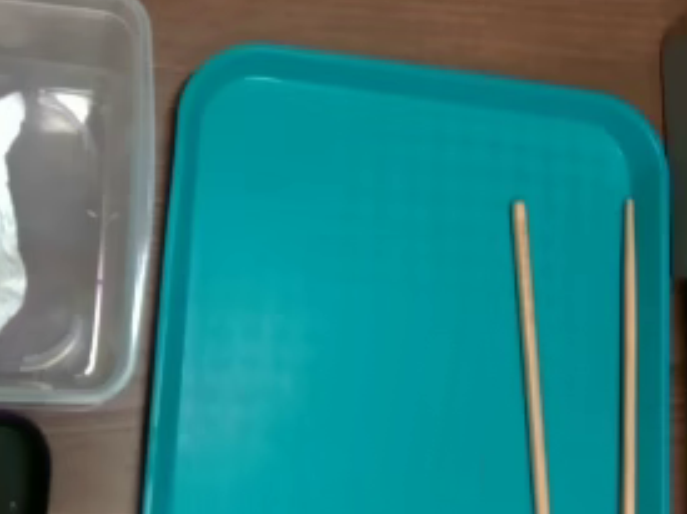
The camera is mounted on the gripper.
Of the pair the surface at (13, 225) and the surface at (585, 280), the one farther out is the surface at (585, 280).
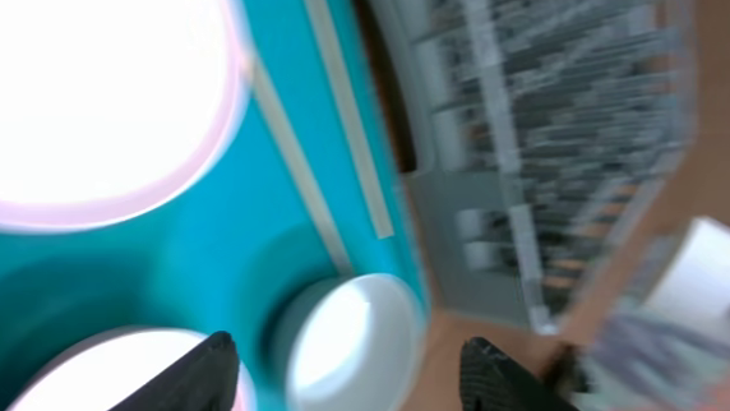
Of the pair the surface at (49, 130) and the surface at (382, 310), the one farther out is the surface at (382, 310).
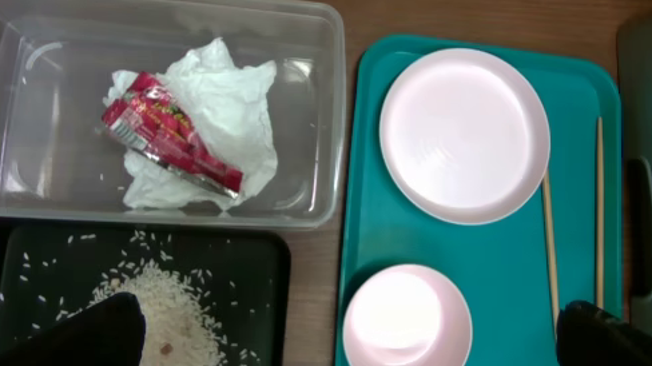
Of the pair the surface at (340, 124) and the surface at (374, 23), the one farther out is the surface at (374, 23).
